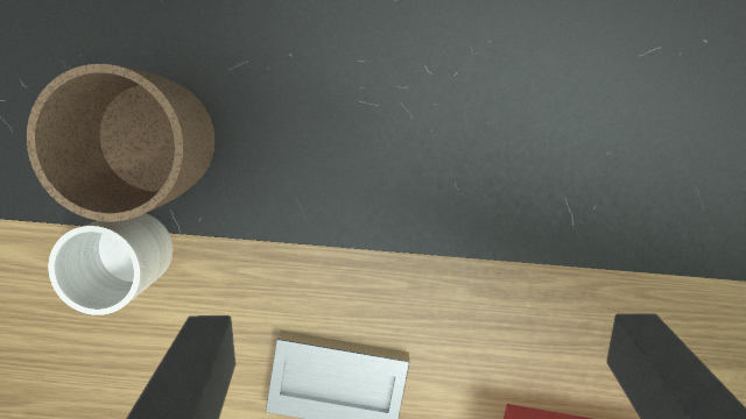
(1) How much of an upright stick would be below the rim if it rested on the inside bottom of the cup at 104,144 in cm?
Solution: 5.3
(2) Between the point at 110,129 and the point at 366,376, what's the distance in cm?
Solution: 17.9
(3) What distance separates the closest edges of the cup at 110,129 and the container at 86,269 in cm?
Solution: 0.6
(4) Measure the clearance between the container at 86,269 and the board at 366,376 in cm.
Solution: 6.6
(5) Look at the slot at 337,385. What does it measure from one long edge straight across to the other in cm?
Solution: 2.0
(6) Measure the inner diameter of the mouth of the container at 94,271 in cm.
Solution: 3.5
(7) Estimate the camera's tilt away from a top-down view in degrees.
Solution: 9
